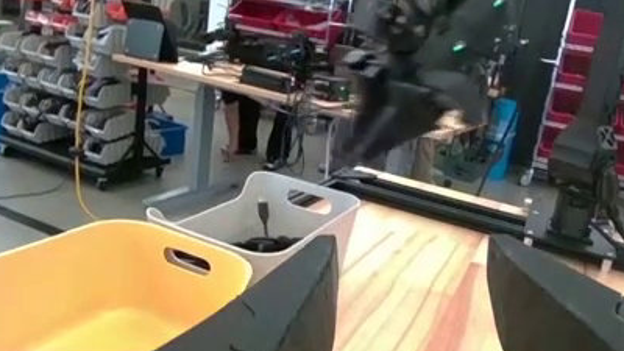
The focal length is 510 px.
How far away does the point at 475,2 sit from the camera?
448 millimetres

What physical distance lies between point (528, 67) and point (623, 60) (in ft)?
12.67

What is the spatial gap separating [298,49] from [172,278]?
2.01m

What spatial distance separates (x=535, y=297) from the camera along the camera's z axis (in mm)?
79

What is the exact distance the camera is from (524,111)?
415.0 centimetres

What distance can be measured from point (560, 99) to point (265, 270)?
4.25 m

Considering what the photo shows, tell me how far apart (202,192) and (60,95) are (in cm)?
104.2

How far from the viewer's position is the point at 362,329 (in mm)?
459

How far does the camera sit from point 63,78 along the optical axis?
3.13 metres

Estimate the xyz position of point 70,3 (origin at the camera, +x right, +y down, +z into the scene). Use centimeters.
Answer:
(-137.8, -99.3, 307.2)

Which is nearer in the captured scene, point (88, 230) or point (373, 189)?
point (88, 230)

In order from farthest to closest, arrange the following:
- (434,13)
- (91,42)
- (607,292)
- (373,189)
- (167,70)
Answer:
(91,42)
(167,70)
(373,189)
(434,13)
(607,292)

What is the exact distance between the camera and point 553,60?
13.152 ft

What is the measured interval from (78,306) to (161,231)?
0.08 metres

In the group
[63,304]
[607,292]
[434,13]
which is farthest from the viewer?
[434,13]

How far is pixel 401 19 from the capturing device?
1.422 ft

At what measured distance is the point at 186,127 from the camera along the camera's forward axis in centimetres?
360.0

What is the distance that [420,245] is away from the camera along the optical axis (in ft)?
2.15

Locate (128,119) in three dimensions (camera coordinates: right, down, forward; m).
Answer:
(-1.056, -0.329, 3.082)

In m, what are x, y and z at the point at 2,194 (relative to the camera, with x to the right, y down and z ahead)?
(-1.586, 0.096, 2.794)

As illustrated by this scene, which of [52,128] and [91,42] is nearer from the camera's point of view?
[91,42]

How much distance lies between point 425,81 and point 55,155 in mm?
3180
